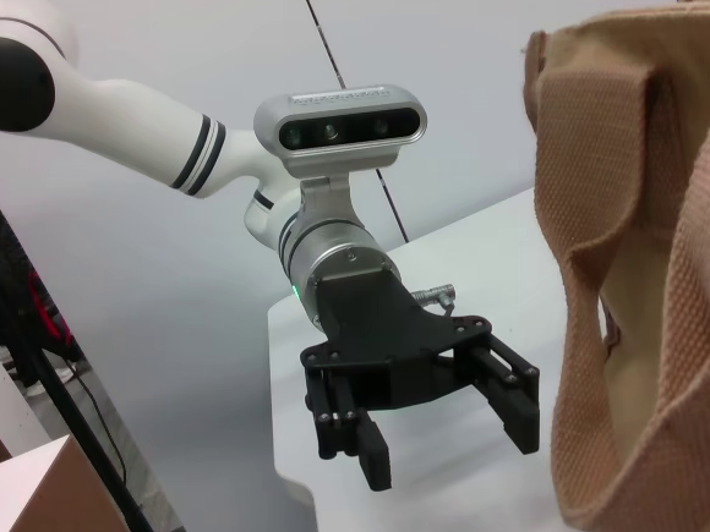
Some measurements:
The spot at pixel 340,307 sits 16 in from the camera.
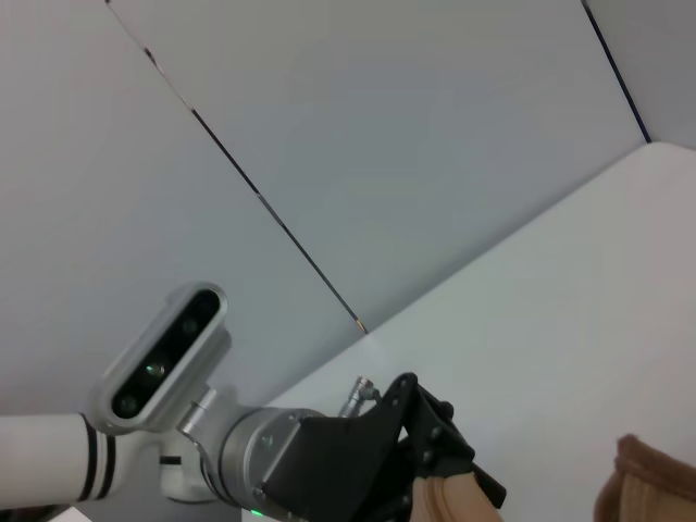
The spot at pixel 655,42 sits 25 in from the camera.
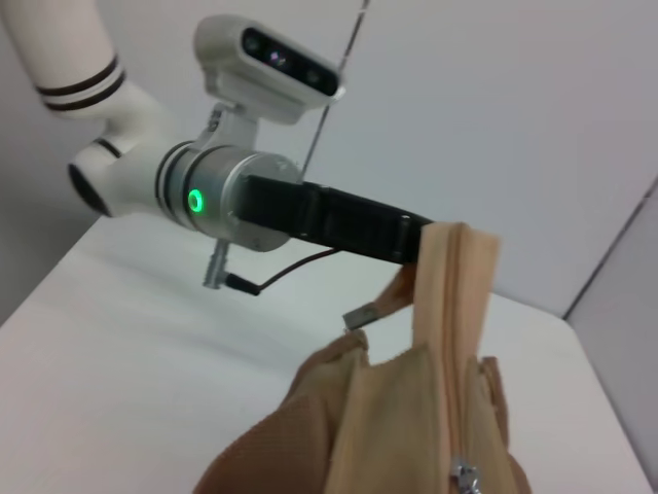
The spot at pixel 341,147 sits 30 in from the camera.
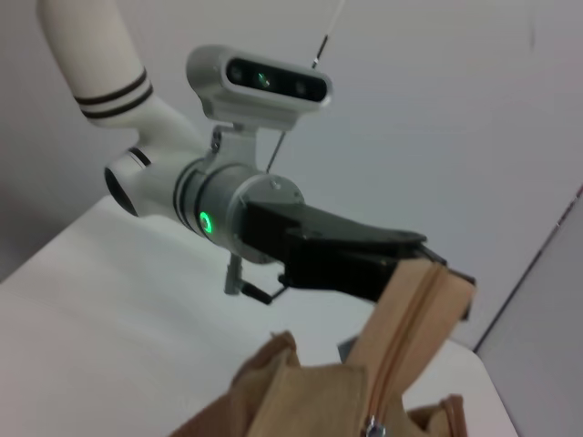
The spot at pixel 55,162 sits 30 in from the camera.
